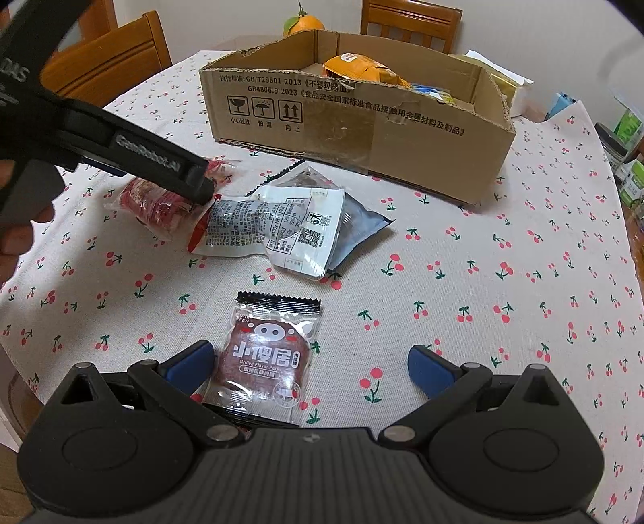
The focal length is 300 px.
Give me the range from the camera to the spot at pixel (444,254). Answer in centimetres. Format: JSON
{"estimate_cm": 19.0}
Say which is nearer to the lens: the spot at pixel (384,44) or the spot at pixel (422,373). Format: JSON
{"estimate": "spot at pixel (422,373)"}
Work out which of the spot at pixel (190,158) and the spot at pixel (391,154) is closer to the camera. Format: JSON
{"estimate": "spot at pixel (190,158)"}
